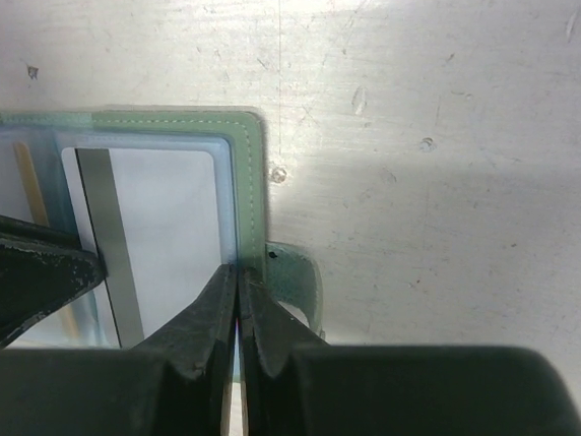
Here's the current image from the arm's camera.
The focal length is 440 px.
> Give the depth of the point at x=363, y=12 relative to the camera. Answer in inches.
It's 4.5 inches away.
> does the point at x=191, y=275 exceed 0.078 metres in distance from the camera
yep
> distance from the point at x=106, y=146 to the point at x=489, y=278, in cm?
It's about 12.6 centimetres.
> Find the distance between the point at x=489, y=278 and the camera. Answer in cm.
Looks like 13.2 centimetres.
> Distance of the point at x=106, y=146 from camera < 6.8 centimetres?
nope
